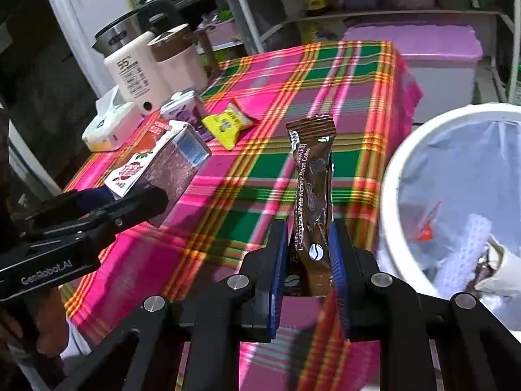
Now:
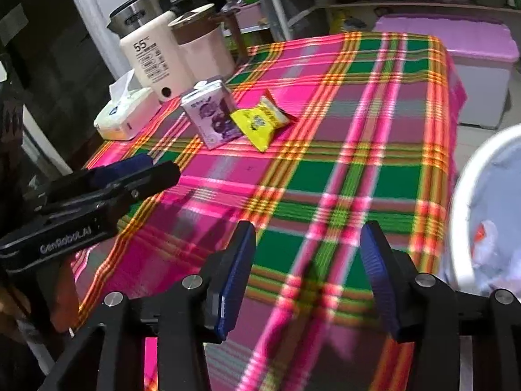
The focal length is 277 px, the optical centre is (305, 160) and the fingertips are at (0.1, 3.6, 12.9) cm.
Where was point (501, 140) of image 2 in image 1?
[436, 123]
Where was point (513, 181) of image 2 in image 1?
[454, 162]
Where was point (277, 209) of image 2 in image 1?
[240, 193]
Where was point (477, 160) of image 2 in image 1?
[409, 142]
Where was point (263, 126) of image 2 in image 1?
[229, 128]
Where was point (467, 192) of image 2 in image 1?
[398, 169]
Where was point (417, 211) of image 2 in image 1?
[354, 186]
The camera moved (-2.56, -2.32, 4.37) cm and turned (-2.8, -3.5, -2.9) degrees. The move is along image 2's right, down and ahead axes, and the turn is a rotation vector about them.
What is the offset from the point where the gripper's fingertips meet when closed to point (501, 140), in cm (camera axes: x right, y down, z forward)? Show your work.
Same point in image 1: (436, 123)
Lens distortion: too large to triangulate
Depth by eye ≈ 19.5 cm
Right of the camera ≈ 17.0 cm
Down from the camera ≈ -1.7 cm
From the fingertips = (right, down, depth) - fingertips = (17.0, -1.7, 19.5) - (0.1, 3.6, 12.9) = (16.9, -5.3, 6.6) cm
If I closed now, would that point be between the fingertips? no
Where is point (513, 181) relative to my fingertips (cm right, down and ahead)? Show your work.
Same point in image 1: (454, 162)
Lens distortion: too large to triangulate
Depth by eye ≈ 21.0 cm
Right of the camera ≈ 20.0 cm
Down from the camera ≈ 2.1 cm
From the fingertips = (right, down, depth) - fingertips = (20.0, 2.1, 21.0) - (0.1, 3.6, 12.9) = (19.9, -1.5, 8.1) cm
If I closed now, would that point be between the fingertips? no
